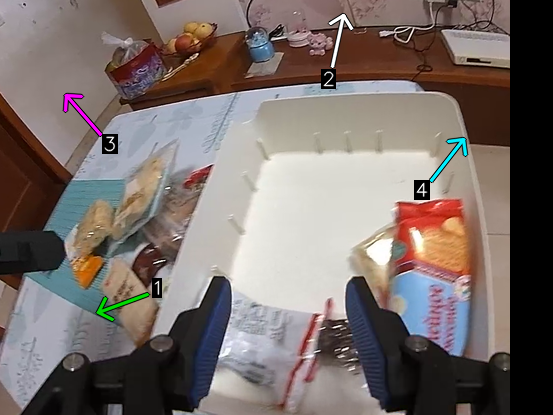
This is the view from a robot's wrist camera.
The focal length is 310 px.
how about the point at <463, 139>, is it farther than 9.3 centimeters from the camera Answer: Yep.
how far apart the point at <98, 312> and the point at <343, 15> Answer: Approximately 136.9 centimeters.
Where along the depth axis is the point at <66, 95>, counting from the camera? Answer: Approximately 188.2 centimeters.
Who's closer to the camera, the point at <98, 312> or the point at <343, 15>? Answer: The point at <98, 312>.
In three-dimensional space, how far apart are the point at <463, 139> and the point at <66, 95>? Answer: Approximately 243.3 centimeters.
